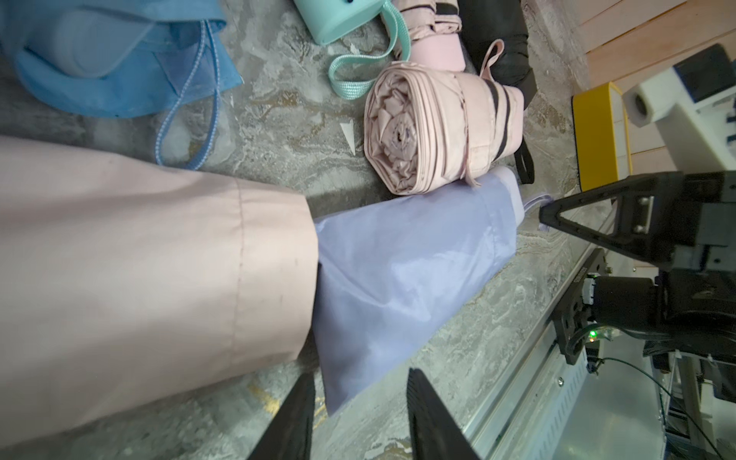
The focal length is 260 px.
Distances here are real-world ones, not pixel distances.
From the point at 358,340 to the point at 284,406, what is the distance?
0.035 metres

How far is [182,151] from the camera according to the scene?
0.108 metres

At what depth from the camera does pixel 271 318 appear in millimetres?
94

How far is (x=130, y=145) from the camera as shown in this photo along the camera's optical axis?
0.099 m

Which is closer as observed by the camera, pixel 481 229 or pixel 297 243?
pixel 297 243

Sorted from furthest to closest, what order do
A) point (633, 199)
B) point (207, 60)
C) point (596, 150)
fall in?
1. point (596, 150)
2. point (633, 199)
3. point (207, 60)

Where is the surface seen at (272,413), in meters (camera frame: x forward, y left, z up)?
(0.122, 0.042, -0.079)

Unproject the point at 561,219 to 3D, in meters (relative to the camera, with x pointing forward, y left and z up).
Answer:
(0.245, -0.190, 0.014)

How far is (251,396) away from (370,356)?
60 millimetres

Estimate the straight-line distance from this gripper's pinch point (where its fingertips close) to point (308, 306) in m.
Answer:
0.033

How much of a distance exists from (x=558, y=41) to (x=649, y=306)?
349mm

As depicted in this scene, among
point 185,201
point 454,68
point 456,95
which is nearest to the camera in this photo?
point 185,201

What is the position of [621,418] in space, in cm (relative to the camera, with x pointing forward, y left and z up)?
(42.2, -42.9, -28.2)

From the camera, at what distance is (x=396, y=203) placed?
136 mm

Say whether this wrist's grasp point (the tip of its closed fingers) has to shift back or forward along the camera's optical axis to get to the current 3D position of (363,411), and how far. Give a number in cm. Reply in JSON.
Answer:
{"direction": "forward", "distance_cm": 5.5}

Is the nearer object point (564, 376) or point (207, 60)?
point (207, 60)

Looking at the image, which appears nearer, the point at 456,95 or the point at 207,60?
the point at 207,60

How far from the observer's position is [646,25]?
1.440ft

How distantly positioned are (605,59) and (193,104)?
69.9cm

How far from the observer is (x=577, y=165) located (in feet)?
1.261

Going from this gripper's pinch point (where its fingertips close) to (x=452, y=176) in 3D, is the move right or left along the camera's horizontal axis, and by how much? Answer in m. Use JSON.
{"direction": "right", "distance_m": 0.054}

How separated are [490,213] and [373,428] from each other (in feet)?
0.460

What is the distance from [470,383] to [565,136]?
351 mm

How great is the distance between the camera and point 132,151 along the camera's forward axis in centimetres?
9.9

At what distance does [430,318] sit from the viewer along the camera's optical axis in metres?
0.122

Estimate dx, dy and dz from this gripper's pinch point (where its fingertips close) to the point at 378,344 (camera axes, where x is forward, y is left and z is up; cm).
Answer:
(0.9, -0.7, 0.9)

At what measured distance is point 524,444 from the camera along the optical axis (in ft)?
0.815
